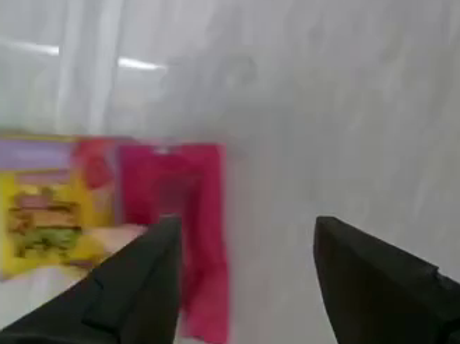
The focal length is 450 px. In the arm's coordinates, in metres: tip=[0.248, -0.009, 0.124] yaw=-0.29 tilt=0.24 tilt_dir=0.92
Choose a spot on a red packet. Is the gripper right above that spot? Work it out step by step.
Red packet: at (206, 209)
Going straight down, the gripper lands at: (207, 173)
Offset right in the image ≈ -0.001 m
Offset up in the image ≈ -0.018 m
Image right, in the arm's axes = (cos(yaw), sin(yaw)) = (cos(-0.29), sin(-0.29)) = (0.958, -0.286)
Image up, in the arm's axes = (-sin(yaw), cos(yaw)) = (0.286, 0.958)
Move = offset right × image right + offset up × image up = -0.001 × (0.958, -0.286) + (-0.018) × (0.286, 0.958) = (-0.006, -0.017) m
Target = tip + move = (0.248, -0.009) + (-0.006, -0.017) = (0.242, -0.026) m
Length of the move = √((-0.006)² + (-0.017)²) = 0.018 m
Lined up (within 0.02 m)? 0.018 < 0.02, so yes
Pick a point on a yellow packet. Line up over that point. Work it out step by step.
Yellow packet: at (44, 203)
Going straight down, the gripper lands at: (207, 173)
Offset right in the image ≈ -0.080 m
Offset up in the image ≈ -0.011 m
Image right, in the arm's axes = (cos(yaw), sin(yaw)) = (cos(-0.29), sin(-0.29)) = (0.958, -0.286)
Image up, in the arm's axes = (-sin(yaw), cos(yaw)) = (0.286, 0.958)
Move = offset right × image right + offset up × image up = -0.080 × (0.958, -0.286) + (-0.011) × (0.286, 0.958) = (-0.080, 0.012) m
Target = tip + move = (0.248, -0.009) + (-0.080, 0.012) = (0.168, 0.003) m
Length of the move = √((-0.080)² + 0.012²) = 0.081 m
Lined up to begin with (within 0.02 m)? 0.081 ≥ 0.02, so no
